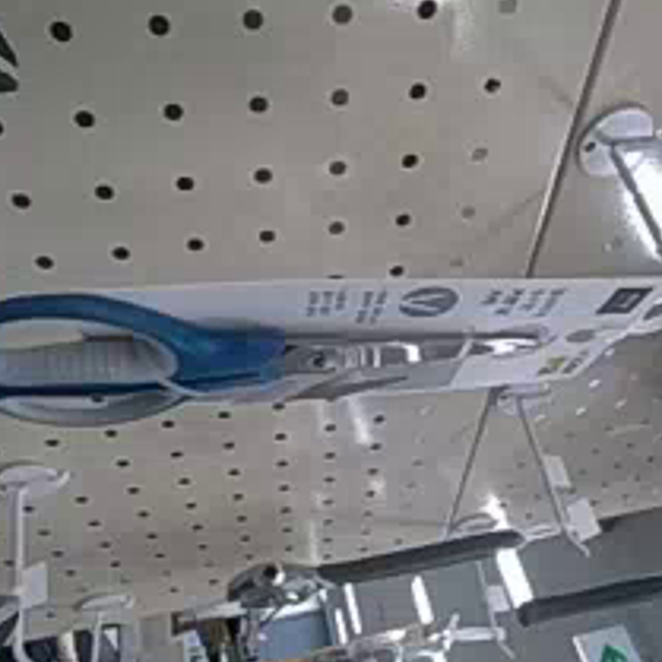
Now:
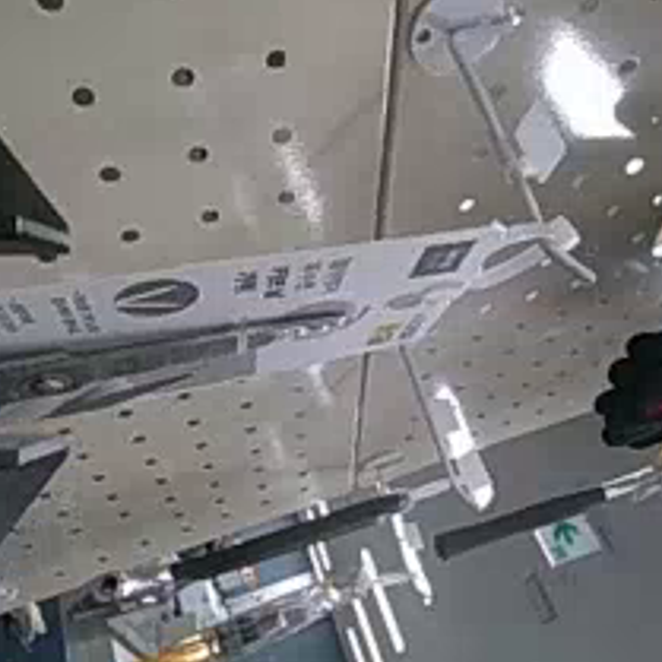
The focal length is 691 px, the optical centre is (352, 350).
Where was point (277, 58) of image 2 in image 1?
[480, 153]
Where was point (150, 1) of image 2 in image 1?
[403, 106]
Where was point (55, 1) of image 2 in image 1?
[342, 99]
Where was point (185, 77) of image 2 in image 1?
[411, 161]
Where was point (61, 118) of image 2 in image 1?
[318, 182]
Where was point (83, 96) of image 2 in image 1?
[338, 167]
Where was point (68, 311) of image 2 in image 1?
[368, 303]
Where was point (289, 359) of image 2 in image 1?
[476, 378]
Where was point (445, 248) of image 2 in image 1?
[628, 291]
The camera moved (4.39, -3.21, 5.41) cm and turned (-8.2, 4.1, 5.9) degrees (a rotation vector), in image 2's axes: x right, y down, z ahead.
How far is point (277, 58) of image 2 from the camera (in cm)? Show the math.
In image 1: (480, 153)
Lens distortion: small
Corrected for the turn = (480, 153) rotated by (8.2, -4.1, -5.9) degrees = (408, 33)
Disparity in x = 408 - 277 = 131 px
Pixels from centre = 408 - 352 = 56 px
Depth = (focal length * move right - pixels from centre * move ahead) / disparity = (691 * 4.39 - 56 * 5.41) / 131 = (3033.49 - 302.96) / 131 = 2730.53 / 131 = 20.8 cm
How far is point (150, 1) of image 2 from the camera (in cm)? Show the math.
In image 1: (403, 106)
Lens distortion: small
Corrected for the turn = (403, 106) rotated by (8.2, -4.1, -5.9) degrees = (323, -13)
Disparity in x = 323 - 150 = 173 px
Pixels from centre = 323 - 352 = -29 px
Depth = (focal length * move right - pixels from centre * move ahead) / disparity = (691 * 4.39 - (-29) * 5.41) / 173 = (3033.49 - (-156.89)) / 173 = 3190.38 / 173 = 18.4 cm
